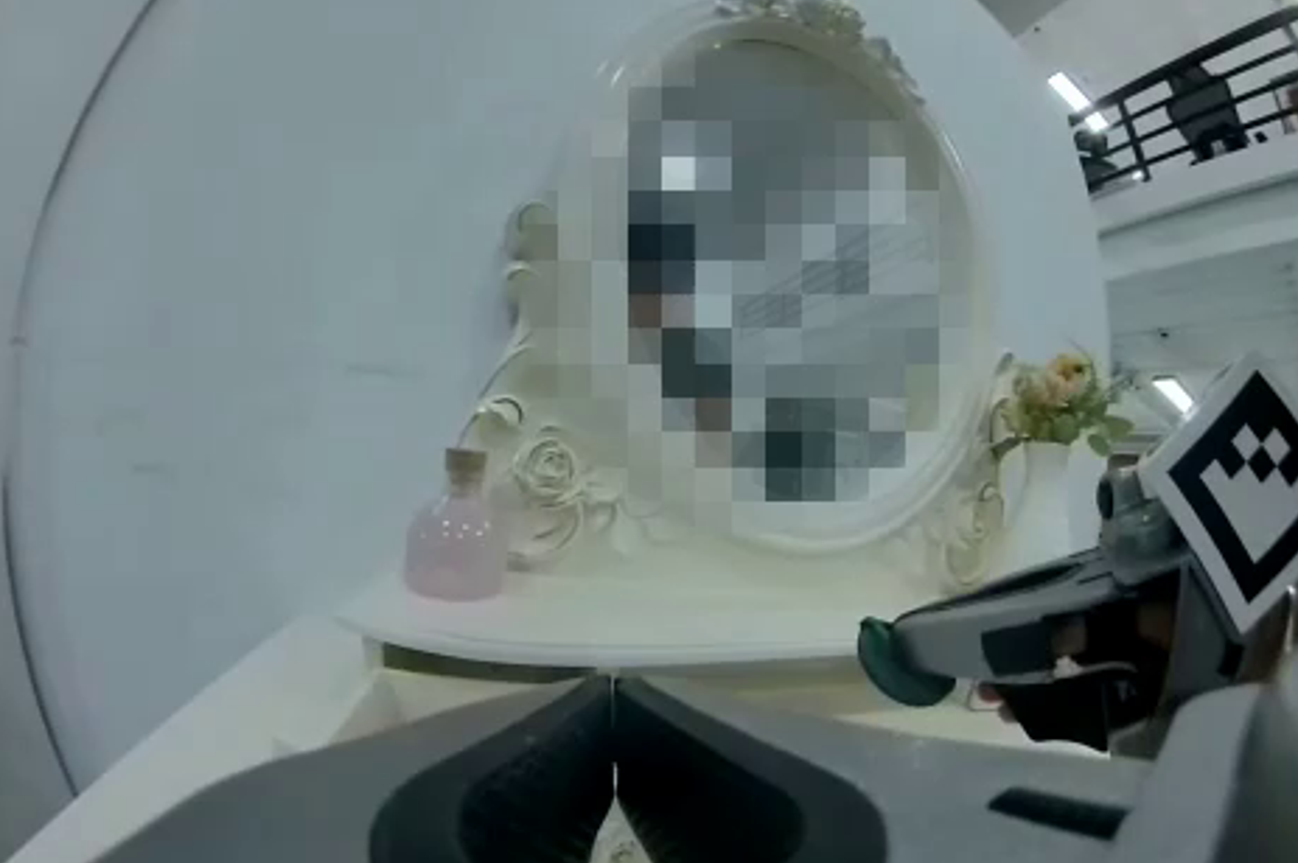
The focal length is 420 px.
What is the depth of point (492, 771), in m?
0.062
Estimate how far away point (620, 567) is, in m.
0.374
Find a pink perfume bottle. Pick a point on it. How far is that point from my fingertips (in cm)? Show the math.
Where the fingertips would meet: at (632, 668), depth ≈ 11.0 cm
Pink perfume bottle: at (455, 536), depth ≈ 28.4 cm
Forward = object depth − fingertip depth = 28.4 − 11.0 = 17.4 cm
Right of the fingertips ≈ -11.1 cm
Down from the fingertips ≈ -1.0 cm
Distance = √(forward² + right² + down²) = √(17.4² + (-11.1)² + (-1.0)²) = 20.7 cm
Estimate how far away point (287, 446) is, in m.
0.363
